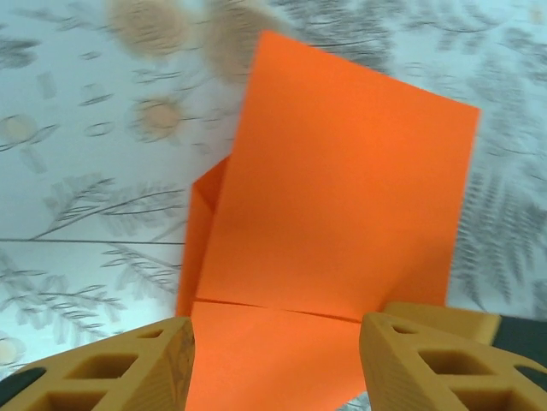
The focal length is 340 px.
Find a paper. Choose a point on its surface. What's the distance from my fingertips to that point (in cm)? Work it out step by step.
Where the fingertips would meet: pixel (276, 331), depth ~ 9.3 cm
Paper: pixel (342, 197), depth ~ 13.0 cm
Ahead = object depth - fingertip depth = 13.0 - 9.3 = 3.7 cm
Right of the fingertips ~ 2.6 cm
Down from the fingertips ~ -3.8 cm
Total distance = sqrt(ahead**2 + right**2 + down**2) = sqrt(3.7**2 + 2.6**2 + (-3.8)**2) = 5.9 cm
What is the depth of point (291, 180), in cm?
12.5
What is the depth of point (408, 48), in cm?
20.0
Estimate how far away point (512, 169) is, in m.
0.251
